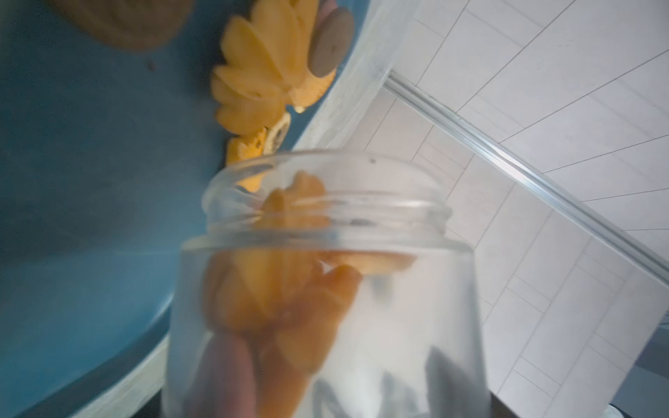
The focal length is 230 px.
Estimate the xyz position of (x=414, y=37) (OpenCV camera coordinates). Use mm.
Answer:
(184, -348, 478)

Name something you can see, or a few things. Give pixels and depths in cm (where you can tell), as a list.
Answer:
- tray (90,145): 5.9 cm
- jar (325,224)

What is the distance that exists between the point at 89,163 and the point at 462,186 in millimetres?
704

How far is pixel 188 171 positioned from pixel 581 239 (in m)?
0.910

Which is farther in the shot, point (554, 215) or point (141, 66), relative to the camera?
point (554, 215)

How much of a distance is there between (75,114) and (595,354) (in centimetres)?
100.8

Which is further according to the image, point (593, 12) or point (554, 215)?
point (554, 215)

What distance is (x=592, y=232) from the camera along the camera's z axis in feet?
2.011

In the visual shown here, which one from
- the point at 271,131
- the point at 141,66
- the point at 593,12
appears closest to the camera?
the point at 141,66

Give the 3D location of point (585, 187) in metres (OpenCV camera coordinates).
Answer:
(0.622, -0.071, 0.556)

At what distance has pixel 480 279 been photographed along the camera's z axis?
60.8 centimetres

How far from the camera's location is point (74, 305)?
8.5 centimetres

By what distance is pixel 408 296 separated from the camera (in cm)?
6.2

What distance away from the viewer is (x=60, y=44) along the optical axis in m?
0.044

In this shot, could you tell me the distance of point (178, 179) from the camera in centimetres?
9.8

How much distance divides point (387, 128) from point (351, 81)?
38.4cm

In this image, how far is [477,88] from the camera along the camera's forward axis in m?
0.499

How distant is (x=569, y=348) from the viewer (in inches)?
23.87
